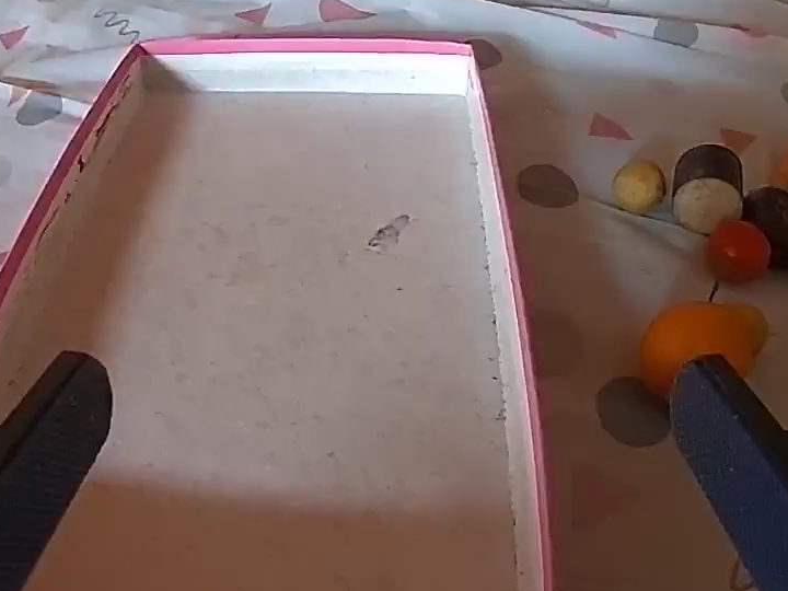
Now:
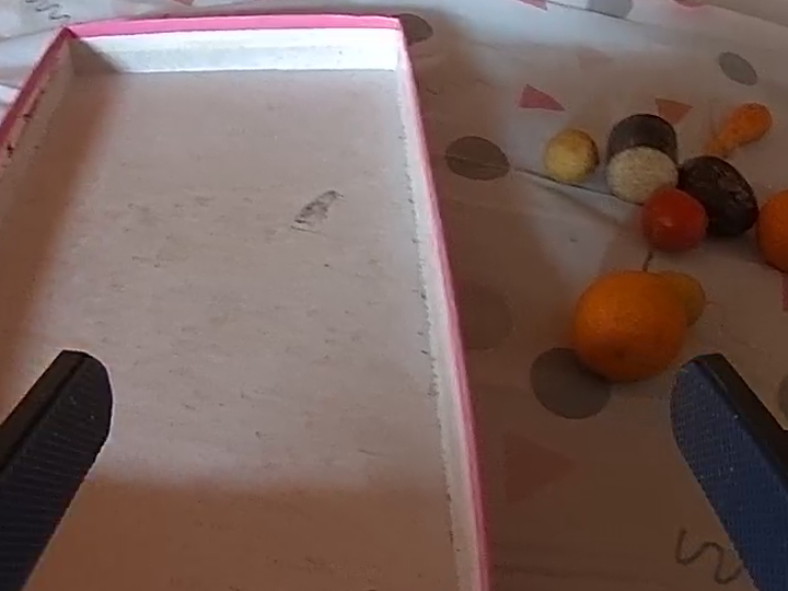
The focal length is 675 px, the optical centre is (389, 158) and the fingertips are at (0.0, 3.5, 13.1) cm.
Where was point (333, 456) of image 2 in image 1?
[403, 479]
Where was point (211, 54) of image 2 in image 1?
[284, 75]
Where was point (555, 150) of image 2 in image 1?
[624, 179]
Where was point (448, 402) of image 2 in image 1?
[517, 428]
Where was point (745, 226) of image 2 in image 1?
out of view
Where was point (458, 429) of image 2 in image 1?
[527, 455]
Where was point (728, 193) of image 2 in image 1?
out of view
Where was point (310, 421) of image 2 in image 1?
[381, 443]
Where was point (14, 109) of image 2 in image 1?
[86, 124]
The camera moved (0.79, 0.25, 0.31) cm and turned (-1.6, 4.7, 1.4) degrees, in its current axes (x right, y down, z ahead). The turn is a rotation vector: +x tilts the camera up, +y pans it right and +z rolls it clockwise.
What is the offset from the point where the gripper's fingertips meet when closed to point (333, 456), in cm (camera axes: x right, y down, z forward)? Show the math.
Same point in image 1: (403, 479)
Lens distortion: too large to triangulate
Depth ≈ 19.6 cm
Right of the camera ≈ -1.8 cm
Down from the camera ≈ 9.3 cm
From the fingertips = (right, down, depth) - fingertips = (-1.8, 9.3, 19.6) - (0.0, 3.5, 13.1) = (-1.8, 5.8, 6.5) cm
Between the fingers? no
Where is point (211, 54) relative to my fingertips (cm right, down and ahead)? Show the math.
Same point in image 1: (284, 75)
Lens distortion: too large to triangulate
Depth ≈ 34.8 cm
Right of the camera ≈ -9.5 cm
Down from the camera ≈ -5.6 cm
From the fingertips = (right, down, depth) - fingertips = (-9.5, -5.6, 34.8) - (0.0, 3.5, 13.1) = (-9.5, -9.1, 21.7) cm
Between the fingers? no
